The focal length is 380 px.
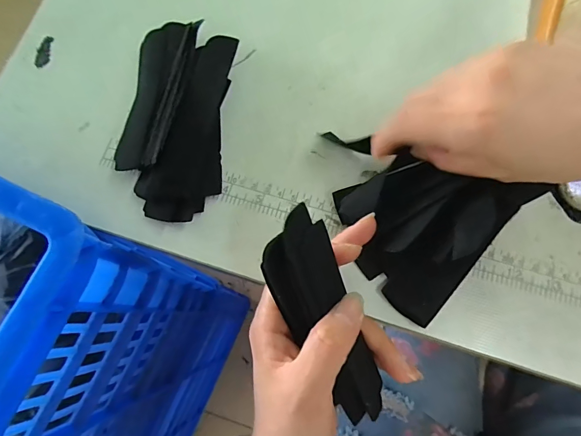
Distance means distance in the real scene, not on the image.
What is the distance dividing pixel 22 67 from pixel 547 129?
1.211ft

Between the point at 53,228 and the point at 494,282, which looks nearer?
the point at 53,228

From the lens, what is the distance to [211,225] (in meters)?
0.271

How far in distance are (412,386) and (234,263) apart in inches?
9.59

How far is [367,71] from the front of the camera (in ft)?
0.966

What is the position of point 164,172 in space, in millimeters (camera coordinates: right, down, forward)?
(-85, -31, 258)

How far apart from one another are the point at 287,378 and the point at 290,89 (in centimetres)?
20.8

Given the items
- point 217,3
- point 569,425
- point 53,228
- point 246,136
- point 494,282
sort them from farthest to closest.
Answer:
point 569,425
point 217,3
point 246,136
point 494,282
point 53,228

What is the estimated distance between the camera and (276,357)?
0.212m

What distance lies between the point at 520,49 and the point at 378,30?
0.136 metres

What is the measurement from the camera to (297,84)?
29.7cm

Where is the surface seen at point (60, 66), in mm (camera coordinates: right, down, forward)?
(-186, -123, 309)

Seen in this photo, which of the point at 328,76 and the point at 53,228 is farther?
the point at 328,76

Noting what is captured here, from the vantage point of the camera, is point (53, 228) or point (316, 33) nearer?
point (53, 228)

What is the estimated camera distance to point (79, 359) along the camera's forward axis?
0.295m

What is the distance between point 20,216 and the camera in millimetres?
228

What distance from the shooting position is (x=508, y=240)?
0.849 feet

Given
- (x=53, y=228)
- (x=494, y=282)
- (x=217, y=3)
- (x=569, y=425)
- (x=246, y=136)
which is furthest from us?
(x=569, y=425)

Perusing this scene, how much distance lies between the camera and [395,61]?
0.293 meters

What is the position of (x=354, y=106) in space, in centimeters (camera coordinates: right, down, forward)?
(4.8, -8.4, 28.8)

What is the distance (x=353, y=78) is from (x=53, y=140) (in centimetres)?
23.3

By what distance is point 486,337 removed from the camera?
0.245 m

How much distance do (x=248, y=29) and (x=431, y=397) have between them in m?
0.384
